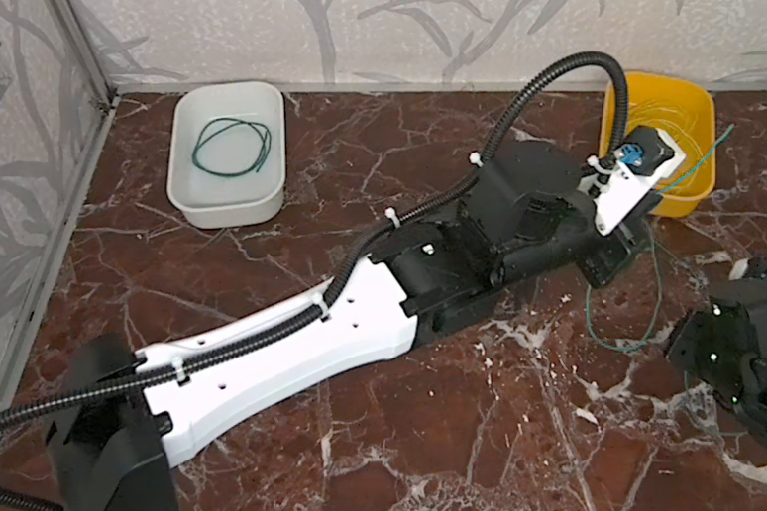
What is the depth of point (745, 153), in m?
1.158
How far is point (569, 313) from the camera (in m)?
0.978
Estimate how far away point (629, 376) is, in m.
0.917
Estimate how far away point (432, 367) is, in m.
0.926
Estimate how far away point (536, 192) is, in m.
0.510
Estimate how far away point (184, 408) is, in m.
0.433
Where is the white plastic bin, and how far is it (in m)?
(227, 148), 1.151 m
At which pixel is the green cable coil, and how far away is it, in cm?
(215, 126), 117.4 cm
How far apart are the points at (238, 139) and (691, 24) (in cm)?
76.1
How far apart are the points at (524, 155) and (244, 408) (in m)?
0.258
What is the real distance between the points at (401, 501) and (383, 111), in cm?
60.9
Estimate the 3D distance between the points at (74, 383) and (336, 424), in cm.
47.8
